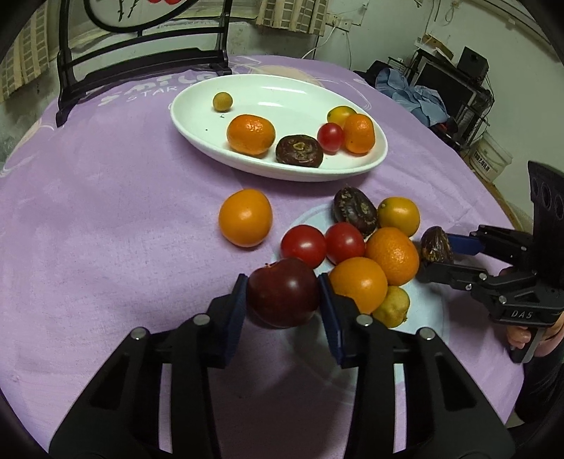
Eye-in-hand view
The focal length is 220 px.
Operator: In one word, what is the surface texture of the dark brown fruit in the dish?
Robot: Wrinkled
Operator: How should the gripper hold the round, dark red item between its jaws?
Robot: Hold it gently but steadily, so that it is neither crushed nor allowed to roll out of the jaws.
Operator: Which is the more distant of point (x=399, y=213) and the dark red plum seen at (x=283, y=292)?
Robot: Of point (x=399, y=213) and the dark red plum seen at (x=283, y=292), the more remote from the camera is point (x=399, y=213).
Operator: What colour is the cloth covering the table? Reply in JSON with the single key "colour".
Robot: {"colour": "purple"}
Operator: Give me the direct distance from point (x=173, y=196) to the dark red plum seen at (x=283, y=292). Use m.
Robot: A string stretched from point (x=173, y=196) to the dark red plum seen at (x=283, y=292) would measure 0.118 metres.
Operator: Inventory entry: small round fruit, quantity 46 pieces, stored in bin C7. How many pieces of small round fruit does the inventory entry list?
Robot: The entry lists 46 pieces of small round fruit.
